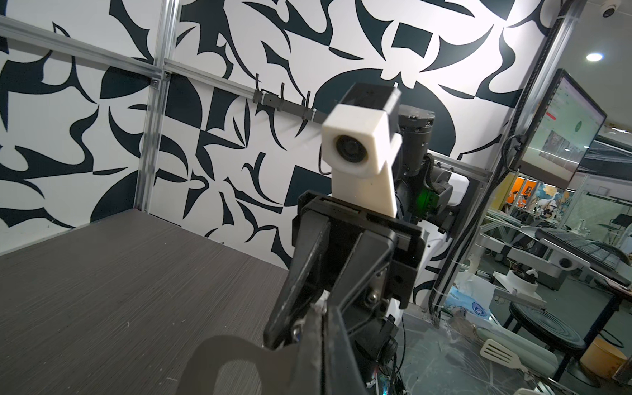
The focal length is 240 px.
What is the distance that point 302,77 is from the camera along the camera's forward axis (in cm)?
69.2

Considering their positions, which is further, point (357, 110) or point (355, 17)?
point (355, 17)

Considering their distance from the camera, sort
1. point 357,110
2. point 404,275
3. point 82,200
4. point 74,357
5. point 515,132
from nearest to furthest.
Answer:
point 357,110, point 404,275, point 74,357, point 515,132, point 82,200

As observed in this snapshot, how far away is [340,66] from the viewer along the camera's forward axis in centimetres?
67.0

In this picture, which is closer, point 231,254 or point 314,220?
point 314,220

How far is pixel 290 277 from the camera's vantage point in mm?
141

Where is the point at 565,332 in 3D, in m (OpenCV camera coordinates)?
(1.301, 0.657, 1.252)

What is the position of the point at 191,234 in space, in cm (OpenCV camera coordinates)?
(-39.2, 10.6, 77.5)

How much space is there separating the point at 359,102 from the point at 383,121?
0.019 metres

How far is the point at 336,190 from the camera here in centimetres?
18.4

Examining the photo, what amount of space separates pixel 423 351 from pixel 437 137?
1.745ft

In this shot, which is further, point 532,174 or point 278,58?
point 278,58

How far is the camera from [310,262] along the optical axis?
147 mm

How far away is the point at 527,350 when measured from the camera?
63.7 centimetres

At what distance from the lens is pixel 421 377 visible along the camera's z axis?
545 millimetres

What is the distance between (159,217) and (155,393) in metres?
0.619

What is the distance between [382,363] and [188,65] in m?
0.877

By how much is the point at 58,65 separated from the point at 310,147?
590 millimetres

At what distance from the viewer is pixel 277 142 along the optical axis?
748 millimetres

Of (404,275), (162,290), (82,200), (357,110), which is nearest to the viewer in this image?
(357,110)

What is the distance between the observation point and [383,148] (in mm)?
125

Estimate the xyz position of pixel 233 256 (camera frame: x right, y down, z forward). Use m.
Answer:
(-0.248, 0.163, 0.740)

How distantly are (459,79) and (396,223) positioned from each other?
2.150ft
